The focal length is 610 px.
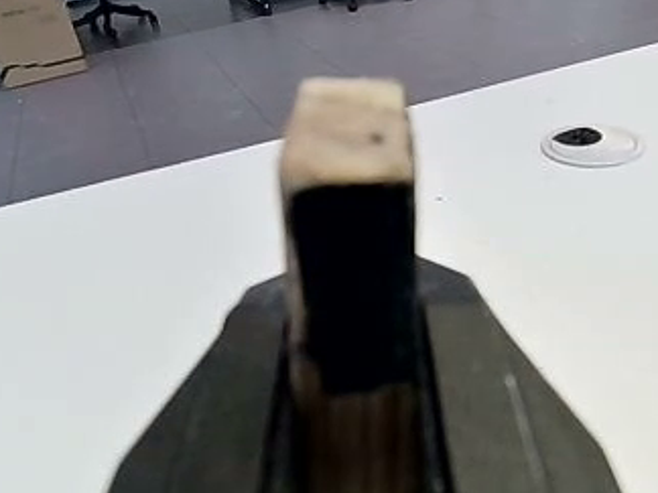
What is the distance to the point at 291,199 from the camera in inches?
2.39

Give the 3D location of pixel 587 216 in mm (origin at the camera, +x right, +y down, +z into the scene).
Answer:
(150, -18, 357)

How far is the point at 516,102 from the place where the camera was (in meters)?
0.499

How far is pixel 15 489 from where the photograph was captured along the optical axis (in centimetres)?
24.5

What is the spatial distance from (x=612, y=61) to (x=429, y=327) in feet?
1.818

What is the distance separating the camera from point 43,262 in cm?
38.7

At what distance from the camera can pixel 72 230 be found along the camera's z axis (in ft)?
1.368

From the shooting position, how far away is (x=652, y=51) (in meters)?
0.551

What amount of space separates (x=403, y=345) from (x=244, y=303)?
0.024 meters

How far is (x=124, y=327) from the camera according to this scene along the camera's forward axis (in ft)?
1.061

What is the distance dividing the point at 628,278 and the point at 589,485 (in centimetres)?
27.7

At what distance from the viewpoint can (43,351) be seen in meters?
0.315

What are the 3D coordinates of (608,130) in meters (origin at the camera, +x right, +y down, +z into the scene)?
(0.198, -0.082, 0.437)

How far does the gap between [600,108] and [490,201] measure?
0.158m

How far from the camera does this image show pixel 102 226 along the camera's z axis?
41.7 centimetres

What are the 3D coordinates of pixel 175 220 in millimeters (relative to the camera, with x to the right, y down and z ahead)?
(-103, -18, 412)

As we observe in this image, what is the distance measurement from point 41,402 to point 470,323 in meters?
0.267

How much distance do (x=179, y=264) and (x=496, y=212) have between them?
19.4 cm
